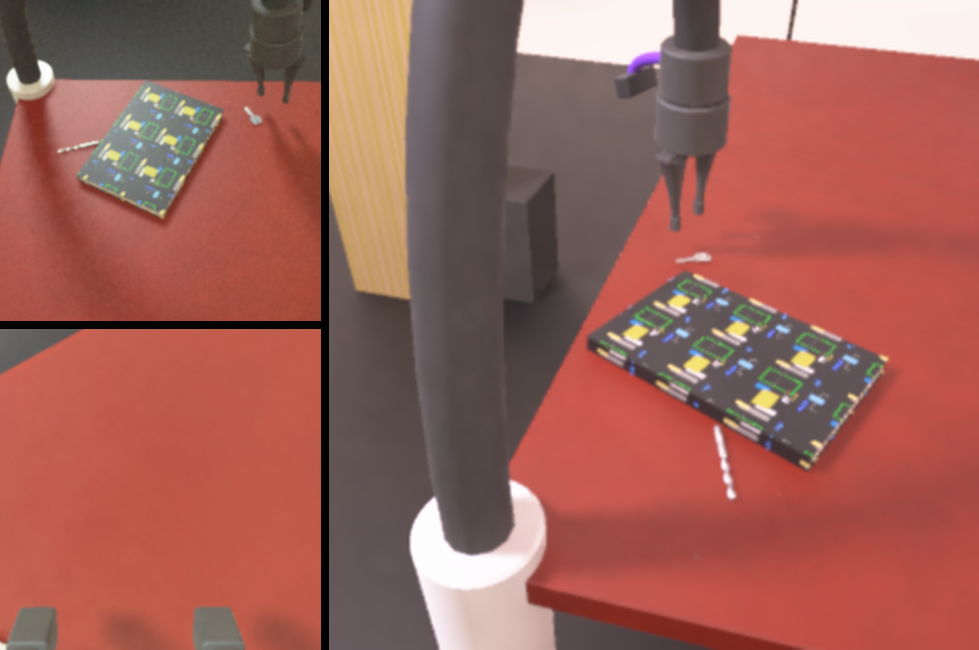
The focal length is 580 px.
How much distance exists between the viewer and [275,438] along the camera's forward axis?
18.8cm

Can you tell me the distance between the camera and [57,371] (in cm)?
17.1

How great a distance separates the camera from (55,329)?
1.011 m

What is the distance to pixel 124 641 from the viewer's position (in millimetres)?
195

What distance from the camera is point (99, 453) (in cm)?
17.9

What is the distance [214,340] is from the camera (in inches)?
6.99

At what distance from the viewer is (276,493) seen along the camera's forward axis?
0.193m

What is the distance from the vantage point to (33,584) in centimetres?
18.5

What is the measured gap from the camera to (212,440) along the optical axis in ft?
0.606
